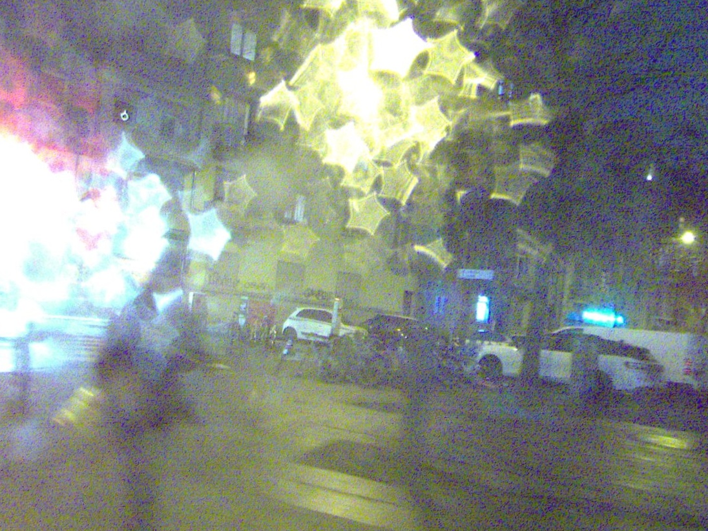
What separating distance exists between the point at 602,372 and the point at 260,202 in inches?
685

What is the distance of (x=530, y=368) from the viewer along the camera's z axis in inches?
639

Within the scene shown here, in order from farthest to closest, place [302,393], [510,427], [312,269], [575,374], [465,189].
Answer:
[312,269] → [575,374] → [302,393] → [510,427] → [465,189]

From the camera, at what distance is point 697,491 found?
6489mm

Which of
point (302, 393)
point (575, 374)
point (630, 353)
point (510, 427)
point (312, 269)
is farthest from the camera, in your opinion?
point (312, 269)

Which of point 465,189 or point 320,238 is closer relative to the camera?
point 465,189

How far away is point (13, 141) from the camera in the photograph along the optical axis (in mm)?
21341

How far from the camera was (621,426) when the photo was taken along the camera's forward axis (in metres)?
10.7

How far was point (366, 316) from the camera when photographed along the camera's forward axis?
3433 centimetres

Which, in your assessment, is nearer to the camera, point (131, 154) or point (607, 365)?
point (607, 365)

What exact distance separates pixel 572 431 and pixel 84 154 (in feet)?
65.8

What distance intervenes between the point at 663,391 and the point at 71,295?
19181 mm

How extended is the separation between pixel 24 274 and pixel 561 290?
1508 inches

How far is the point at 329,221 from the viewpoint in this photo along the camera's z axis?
32.3 meters

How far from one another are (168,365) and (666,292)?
6661 centimetres

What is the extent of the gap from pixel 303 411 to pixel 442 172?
4014 mm

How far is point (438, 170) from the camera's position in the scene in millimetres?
5664

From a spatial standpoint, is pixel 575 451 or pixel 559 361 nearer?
pixel 575 451

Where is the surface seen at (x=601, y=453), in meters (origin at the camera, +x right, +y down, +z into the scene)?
(2.93, 2.17, 7.91)

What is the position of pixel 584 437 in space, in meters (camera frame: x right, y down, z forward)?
(3.09, 2.25, 8.92)

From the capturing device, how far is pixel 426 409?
5630 mm

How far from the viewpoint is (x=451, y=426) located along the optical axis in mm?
8552

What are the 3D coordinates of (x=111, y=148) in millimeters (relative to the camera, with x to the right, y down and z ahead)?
(-9189, -4277, 23508)
